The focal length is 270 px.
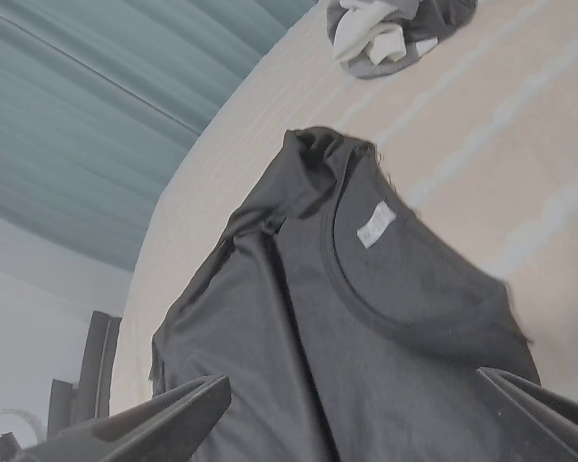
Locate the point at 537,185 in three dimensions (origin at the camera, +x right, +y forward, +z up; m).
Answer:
(0.133, 0.105, 0.028)

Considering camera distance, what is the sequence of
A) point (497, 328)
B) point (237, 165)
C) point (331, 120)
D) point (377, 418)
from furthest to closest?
point (237, 165) → point (331, 120) → point (377, 418) → point (497, 328)

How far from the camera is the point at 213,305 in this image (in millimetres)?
339

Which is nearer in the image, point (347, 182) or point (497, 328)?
point (497, 328)

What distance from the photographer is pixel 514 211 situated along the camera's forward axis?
0.369 feet

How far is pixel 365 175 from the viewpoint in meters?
0.21

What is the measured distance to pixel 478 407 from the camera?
0.09 m

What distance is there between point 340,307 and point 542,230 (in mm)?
136

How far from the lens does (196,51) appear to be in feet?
4.12

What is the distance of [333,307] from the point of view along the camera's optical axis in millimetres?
186

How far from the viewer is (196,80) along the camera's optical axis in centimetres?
137.2

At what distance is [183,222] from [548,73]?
74.3 cm

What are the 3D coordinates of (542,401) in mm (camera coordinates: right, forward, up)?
(68, 44, -48)

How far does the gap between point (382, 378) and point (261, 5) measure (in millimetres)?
1561

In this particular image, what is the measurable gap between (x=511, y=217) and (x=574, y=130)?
70mm

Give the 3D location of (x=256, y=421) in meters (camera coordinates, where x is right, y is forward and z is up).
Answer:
(-0.034, 0.200, -0.161)

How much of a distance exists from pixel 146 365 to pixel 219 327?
358 millimetres

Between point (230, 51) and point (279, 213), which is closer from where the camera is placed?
point (279, 213)

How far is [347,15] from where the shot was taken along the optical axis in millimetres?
249

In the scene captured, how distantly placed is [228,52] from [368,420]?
5.244ft

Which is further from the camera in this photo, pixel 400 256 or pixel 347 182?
pixel 347 182

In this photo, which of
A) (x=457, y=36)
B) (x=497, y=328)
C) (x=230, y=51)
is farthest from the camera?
(x=230, y=51)

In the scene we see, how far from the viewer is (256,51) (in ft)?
4.22
